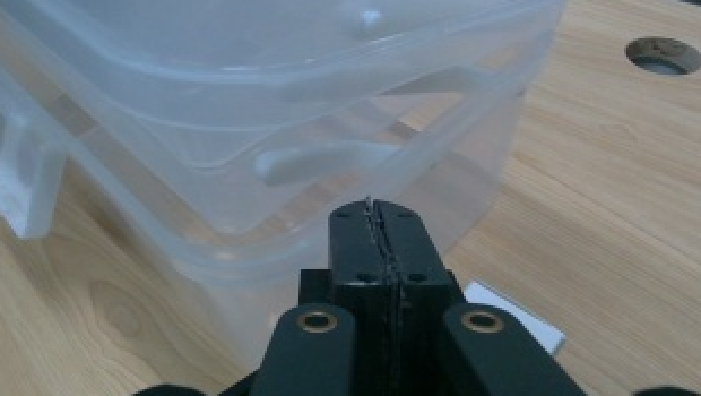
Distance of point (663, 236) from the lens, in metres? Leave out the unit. 0.258
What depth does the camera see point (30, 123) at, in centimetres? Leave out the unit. 19.1
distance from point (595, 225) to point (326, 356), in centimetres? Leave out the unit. 24.0
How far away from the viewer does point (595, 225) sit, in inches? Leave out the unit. 10.5
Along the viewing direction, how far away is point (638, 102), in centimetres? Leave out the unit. 33.1
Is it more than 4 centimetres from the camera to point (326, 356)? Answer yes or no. Yes.
